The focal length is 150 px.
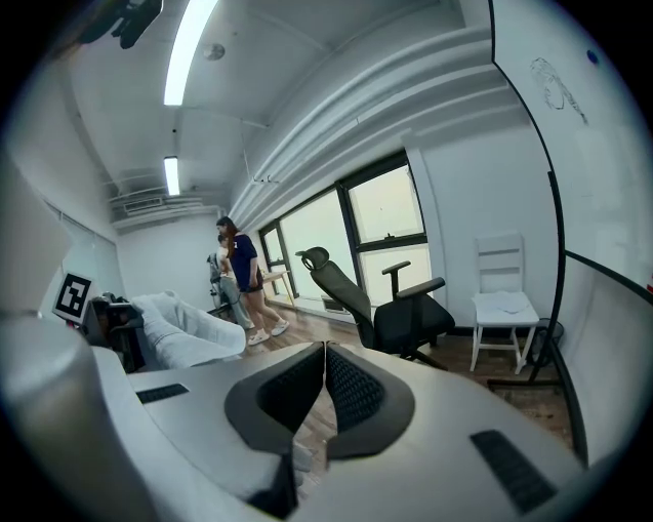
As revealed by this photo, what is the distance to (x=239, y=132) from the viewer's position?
2.048m

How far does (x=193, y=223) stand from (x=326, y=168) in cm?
388.2

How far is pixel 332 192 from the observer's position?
2066mm

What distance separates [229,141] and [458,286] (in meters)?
3.867

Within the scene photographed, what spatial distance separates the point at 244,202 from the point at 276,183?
71.7cm

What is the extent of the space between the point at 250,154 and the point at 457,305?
386.5 centimetres

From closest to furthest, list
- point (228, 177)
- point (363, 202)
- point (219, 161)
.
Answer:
point (363, 202)
point (219, 161)
point (228, 177)

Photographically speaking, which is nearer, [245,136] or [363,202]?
[363,202]

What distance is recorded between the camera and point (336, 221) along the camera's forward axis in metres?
2.134

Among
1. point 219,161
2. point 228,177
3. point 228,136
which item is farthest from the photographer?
point 228,177

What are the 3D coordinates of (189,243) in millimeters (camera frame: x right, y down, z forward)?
(-3531, -457, 3229)

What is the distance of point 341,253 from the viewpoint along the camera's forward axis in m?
2.195

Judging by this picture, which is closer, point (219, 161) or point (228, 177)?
point (219, 161)

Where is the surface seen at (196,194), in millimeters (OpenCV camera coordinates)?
(-3341, -1720, 3134)

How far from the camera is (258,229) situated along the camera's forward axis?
11.958 feet

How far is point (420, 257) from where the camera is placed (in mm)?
1488

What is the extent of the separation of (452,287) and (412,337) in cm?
68.2

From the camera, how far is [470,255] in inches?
36.97

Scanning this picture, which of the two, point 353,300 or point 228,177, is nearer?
point 353,300

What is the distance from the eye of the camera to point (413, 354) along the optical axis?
2.984ft

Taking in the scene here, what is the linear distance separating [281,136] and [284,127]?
0.455 ft

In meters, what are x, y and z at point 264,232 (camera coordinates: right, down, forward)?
(-1.475, -0.690, 3.556)

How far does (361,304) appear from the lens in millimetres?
998
